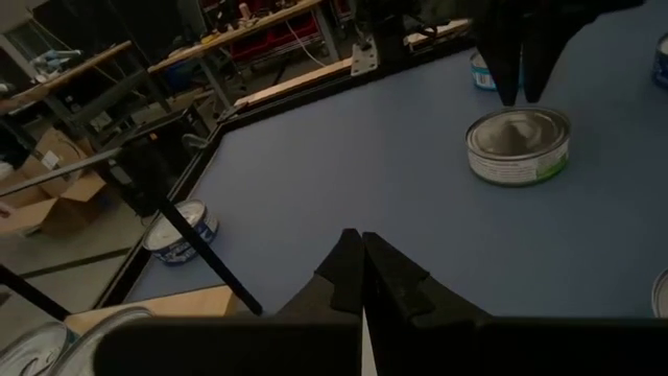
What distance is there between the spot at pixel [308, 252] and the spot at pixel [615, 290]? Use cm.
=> 24.0 cm
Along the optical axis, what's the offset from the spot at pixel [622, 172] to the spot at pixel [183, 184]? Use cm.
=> 27.1 cm
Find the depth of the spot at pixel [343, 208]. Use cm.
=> 36.9 cm
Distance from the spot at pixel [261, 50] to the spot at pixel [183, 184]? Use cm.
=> 331.3 cm
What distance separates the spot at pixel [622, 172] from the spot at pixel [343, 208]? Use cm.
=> 24.7 cm
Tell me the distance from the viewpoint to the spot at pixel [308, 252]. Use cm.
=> 33.8 cm
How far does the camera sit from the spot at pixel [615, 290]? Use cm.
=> 21.0 cm
